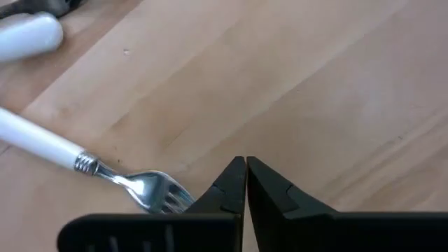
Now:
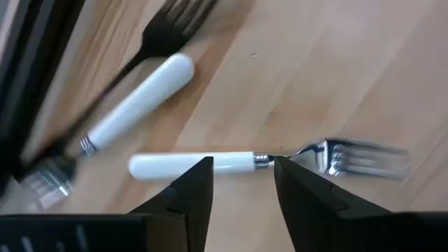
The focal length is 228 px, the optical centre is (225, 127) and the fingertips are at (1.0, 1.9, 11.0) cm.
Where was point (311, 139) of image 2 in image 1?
[150, 166]
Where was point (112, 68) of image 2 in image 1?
out of view
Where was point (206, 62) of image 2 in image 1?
[81, 39]
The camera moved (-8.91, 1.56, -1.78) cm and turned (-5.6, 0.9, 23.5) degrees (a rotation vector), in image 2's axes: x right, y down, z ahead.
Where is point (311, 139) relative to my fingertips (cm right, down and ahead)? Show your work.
Same point in image 1: (150, 166)
Lens distortion: small
Without the rotation = (150, 166) rotated by (5.6, -0.9, -23.5) degrees = (165, 171)
Shift in x = 165 - 311 = -146 px
Pixels from centre = 165 - 225 = -60 px
Depth = (focal length * move right - pixels from centre * move ahead) / shift = (228 * (-8.91) - (-60) * (-1.78)) / (-146) = (-2031.48 - 106.8) / (-146) = -2138.28 / (-146) = 14.6 cm
Right of the camera = (x - centre x) * depth / focal length = (311 - 225) * 14.6 / 228 = 5.5 cm
Down from the camera = (y - centre y) * depth / focal length = (139 - 127) * 14.6 / 228 = 0.8 cm
Offset = (right, down, depth) - fingertips = (5.5, 0.8, 14.6) - (1.0, 1.9, 11.0) = (4.5, -1.1, 3.6) cm
Between the fingers? no
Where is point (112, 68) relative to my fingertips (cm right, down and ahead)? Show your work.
Same point in image 1: out of view, so can't triangulate
Depth by eye ~ 14.7 cm
Right of the camera = (x - centre x) * depth / focal length = (112 - 225) * 14.7 / 228 = -7.3 cm
Down from the camera = (y - centre y) * depth / focal length = (68 - 127) * 14.7 / 228 = -3.8 cm
Offset = (right, down, depth) - fingertips = (-7.3, -3.8, 14.7) - (1.0, 1.9, 11.0) = (-8.3, -5.7, 3.7) cm
Between the fingers? no
